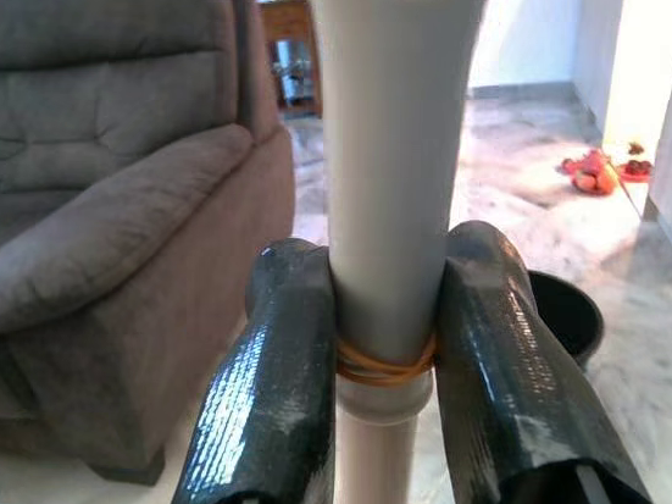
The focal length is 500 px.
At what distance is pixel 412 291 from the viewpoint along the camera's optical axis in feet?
0.268

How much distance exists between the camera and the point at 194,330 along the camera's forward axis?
3.154 ft

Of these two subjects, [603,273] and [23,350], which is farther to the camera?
[603,273]

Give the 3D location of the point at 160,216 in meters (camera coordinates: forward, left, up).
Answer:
(0.856, 0.302, 0.061)

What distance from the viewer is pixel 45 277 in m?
0.727

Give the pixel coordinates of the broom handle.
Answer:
(386,187)

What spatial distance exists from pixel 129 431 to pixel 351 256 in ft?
3.052

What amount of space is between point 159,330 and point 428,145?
876 mm

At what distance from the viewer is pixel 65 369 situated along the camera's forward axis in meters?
0.837

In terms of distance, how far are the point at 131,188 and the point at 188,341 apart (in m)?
0.301

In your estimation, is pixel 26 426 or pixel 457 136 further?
pixel 26 426

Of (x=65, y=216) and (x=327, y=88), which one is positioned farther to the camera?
(x=65, y=216)

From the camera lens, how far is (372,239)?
0.248ft

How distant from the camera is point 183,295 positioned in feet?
2.996

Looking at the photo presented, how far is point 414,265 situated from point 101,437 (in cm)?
97.7

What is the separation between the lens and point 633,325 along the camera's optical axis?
3.898ft

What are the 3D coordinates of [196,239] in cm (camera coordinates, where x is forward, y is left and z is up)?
(93.8, 26.2, 2.3)

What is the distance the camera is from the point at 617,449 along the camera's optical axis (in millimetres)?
63
